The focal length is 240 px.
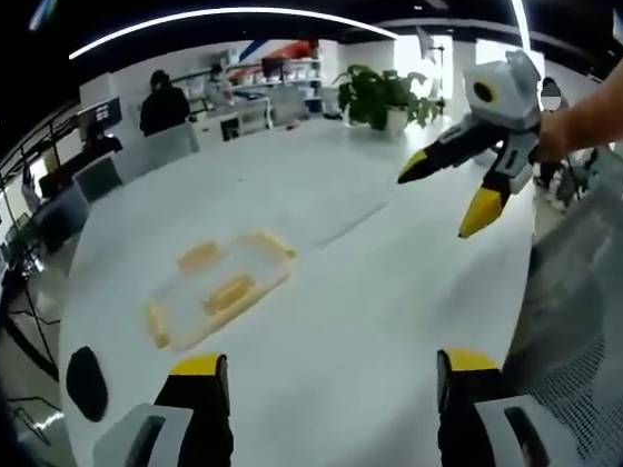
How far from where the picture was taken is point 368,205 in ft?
1.277

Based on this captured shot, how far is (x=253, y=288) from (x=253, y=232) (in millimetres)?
129

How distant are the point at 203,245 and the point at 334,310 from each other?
0.180m

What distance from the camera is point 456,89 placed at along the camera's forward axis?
12.628ft

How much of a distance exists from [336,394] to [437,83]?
2.476 metres

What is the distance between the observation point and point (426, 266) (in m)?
0.261

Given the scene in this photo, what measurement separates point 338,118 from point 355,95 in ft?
1.872

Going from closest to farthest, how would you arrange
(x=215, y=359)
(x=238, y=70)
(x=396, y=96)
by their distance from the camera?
(x=215, y=359)
(x=396, y=96)
(x=238, y=70)

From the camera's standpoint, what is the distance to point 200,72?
3.621 m

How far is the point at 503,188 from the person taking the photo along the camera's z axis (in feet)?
0.499

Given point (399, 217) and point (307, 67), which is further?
point (307, 67)

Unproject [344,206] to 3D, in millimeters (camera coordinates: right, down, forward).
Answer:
(55, -46, 393)

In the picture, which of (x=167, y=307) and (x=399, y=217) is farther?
(x=399, y=217)

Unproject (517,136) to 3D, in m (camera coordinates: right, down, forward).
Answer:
(0.201, -0.102, 0.152)

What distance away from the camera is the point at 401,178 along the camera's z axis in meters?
0.252

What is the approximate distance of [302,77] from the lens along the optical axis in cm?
484.6

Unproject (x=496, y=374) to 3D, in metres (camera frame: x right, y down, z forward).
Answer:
(0.072, 0.055, 0.059)

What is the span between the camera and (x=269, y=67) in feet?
10.989

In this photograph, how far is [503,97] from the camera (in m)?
0.135

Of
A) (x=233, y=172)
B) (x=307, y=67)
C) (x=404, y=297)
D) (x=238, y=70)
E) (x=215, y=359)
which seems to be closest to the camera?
(x=215, y=359)

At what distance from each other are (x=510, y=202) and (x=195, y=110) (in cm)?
502.7

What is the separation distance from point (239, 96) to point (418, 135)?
15.811ft

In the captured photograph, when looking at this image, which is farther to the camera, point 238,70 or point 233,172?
point 238,70
